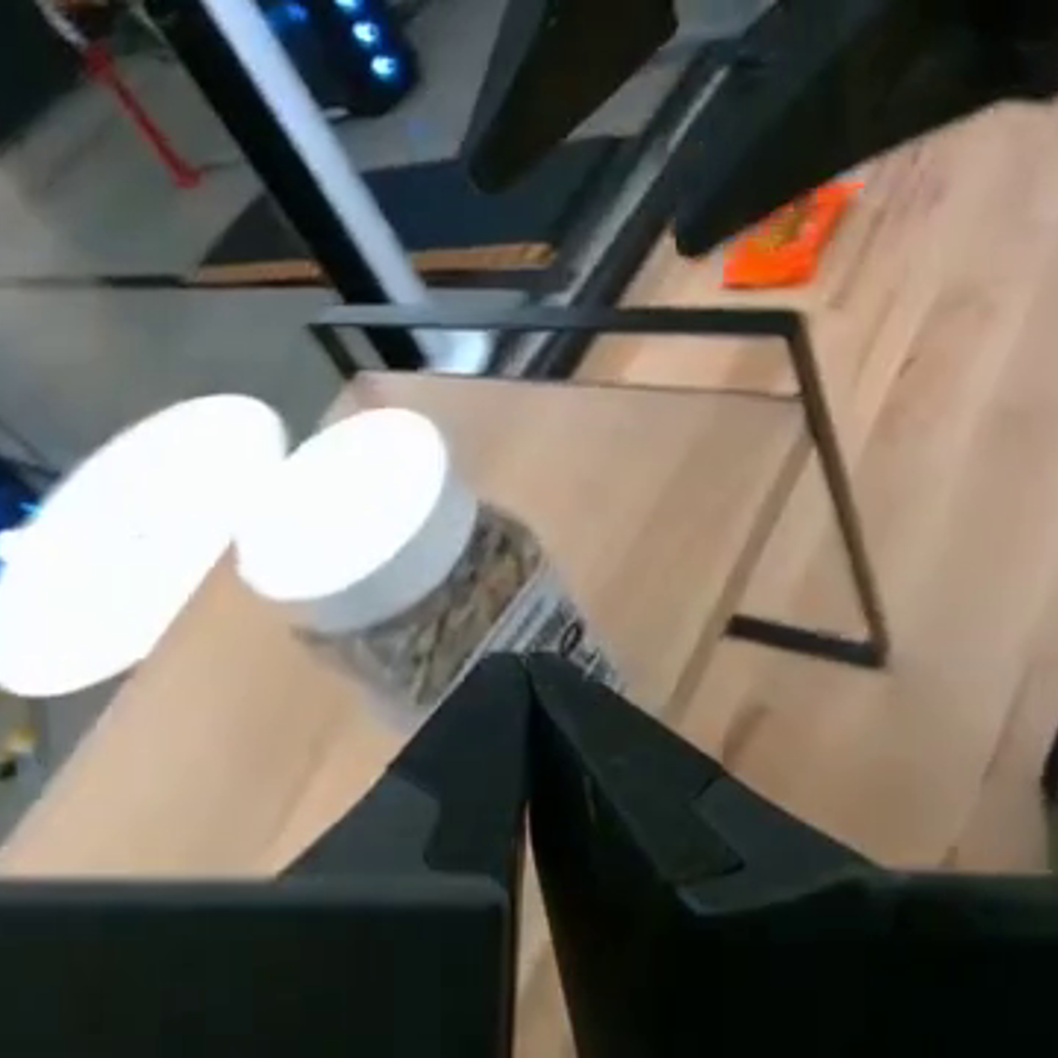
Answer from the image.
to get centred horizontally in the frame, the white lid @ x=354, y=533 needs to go right.
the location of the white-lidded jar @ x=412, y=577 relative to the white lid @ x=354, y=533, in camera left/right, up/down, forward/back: 10 mm right, 8 mm down and 4 mm back
